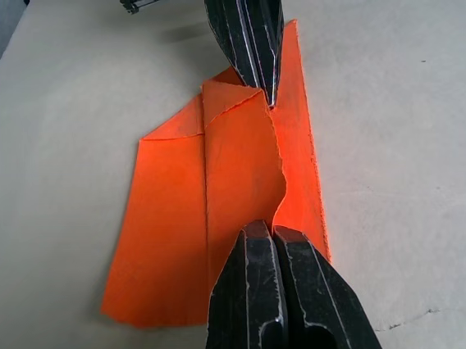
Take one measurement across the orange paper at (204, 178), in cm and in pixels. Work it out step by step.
Physical size ≈ 7.2 cm
Edge pixels: (131, 189), (315, 162)
Apparent size = √((315 − 131)² + (189 − 162)²) = 186 px
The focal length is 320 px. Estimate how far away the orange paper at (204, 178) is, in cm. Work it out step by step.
Depth = focal length × physical size ÷ apparent size = 320 × 7.2 ÷ 186 = 12.4 cm
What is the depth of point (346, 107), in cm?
12.6
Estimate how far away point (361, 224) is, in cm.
10.1
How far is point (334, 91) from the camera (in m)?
0.13
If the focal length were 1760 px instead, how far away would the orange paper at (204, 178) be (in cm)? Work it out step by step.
Depth = focal length × physical size ÷ apparent size = 1760 × 7.2 ÷ 186 = 68.1 cm
